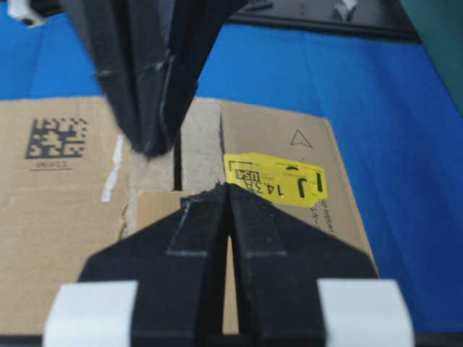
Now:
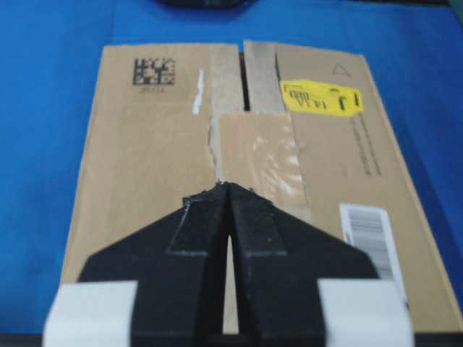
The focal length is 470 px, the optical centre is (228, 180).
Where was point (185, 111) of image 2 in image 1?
[92, 198]
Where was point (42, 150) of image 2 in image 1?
out of view
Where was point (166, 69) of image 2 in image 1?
[73, 134]
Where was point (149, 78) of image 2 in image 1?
[49, 148]
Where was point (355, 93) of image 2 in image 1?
[318, 173]
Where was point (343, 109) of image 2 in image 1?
[302, 196]
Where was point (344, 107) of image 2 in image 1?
[304, 193]
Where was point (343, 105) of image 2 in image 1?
[303, 191]
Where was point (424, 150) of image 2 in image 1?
[393, 219]
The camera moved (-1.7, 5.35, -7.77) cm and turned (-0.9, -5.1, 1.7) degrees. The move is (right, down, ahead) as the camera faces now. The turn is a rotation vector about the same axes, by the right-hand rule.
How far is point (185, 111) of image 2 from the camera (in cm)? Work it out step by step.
Same point in image 1: (92, 198)
Lens distortion: small
Corrected for the turn = (92, 198) rotated by (0.9, 5.1, -1.7) degrees = (137, 194)
Parallax in y = 194 - 111 = 83 px
Pixels from centre = 194 - 180 = 14 px
Depth = (focal length · move down - pixels from centre · move ahead) / parallax = (470 · 5.35 - 14 · (-7.77)) / 83 = (2514.5 - (-108.78)) / 83 = 2623.28 / 83 = 31.6 cm
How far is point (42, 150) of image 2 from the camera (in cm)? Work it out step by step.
Same point in image 1: out of view, so can't triangulate
Estimated depth ≈ 42.9 cm
